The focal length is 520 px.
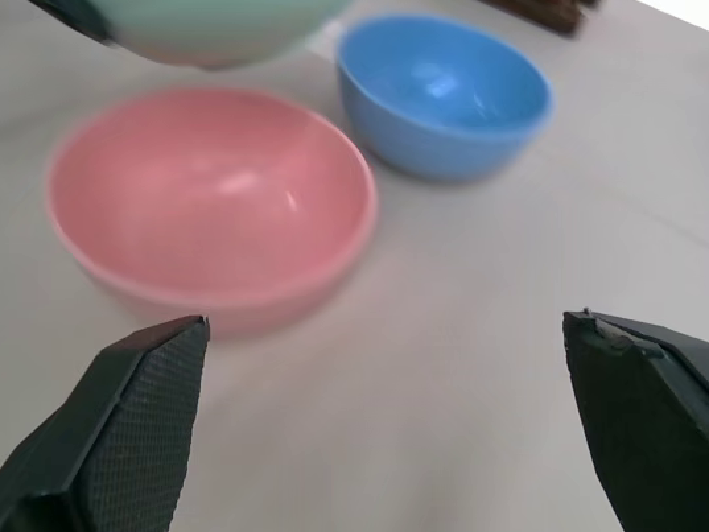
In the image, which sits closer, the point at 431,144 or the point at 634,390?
the point at 634,390

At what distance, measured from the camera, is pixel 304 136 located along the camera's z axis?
0.875ft

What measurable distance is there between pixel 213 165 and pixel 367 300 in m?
0.109

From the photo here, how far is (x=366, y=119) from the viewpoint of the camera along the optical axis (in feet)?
0.947

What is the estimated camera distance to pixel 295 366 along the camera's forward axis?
0.226 m

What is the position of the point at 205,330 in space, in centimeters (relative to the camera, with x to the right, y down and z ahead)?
(-2.9, 1.3, 10.0)

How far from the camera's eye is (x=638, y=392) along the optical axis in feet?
0.244

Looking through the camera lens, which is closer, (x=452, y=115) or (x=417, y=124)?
(x=417, y=124)

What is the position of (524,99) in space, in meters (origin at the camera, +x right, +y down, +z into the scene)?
(0.107, -0.105, 0.331)

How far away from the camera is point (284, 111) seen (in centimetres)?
26.1

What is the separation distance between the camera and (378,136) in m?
0.293

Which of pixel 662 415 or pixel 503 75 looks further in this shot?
pixel 503 75

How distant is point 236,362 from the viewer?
8.73 inches

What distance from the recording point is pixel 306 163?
0.274 metres

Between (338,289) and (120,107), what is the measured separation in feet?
0.428

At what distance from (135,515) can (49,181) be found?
0.169 metres

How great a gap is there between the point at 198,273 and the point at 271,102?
0.303ft
